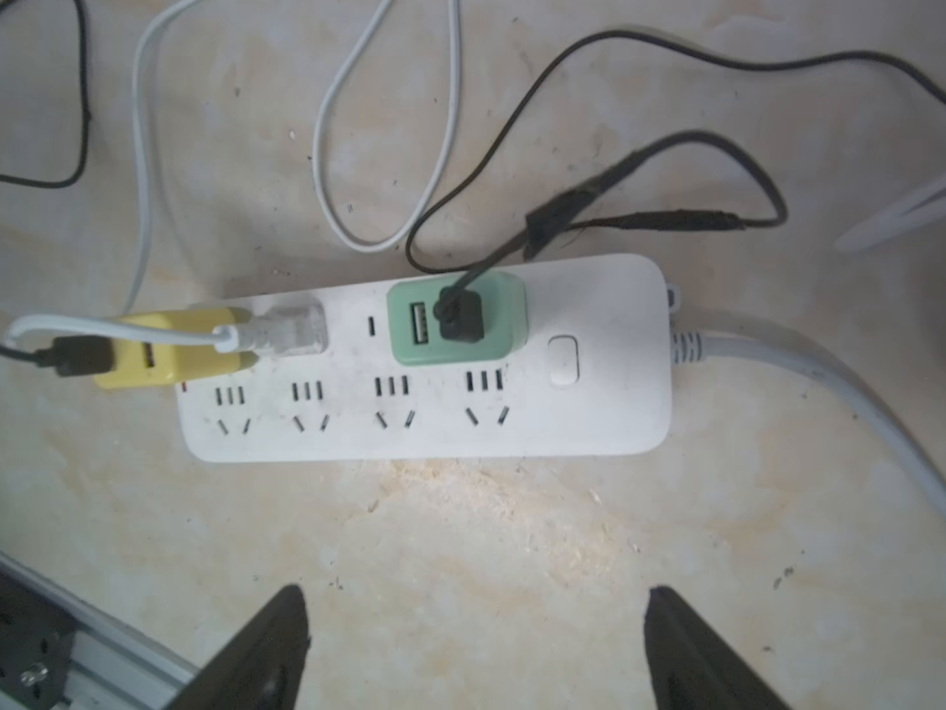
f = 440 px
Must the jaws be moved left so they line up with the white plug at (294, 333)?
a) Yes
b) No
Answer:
a
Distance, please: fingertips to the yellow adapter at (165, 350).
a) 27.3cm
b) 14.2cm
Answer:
b
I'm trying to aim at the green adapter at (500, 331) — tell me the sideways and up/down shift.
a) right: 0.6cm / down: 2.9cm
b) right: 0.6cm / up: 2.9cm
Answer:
b
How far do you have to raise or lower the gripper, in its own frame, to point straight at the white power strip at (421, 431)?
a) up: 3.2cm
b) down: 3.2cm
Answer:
b
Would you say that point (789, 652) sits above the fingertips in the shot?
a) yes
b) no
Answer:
b
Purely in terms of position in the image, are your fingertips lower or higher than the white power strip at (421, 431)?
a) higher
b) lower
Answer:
b
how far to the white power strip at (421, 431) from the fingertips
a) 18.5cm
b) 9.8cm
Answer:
b
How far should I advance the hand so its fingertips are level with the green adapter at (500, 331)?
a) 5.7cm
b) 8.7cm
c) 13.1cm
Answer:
a
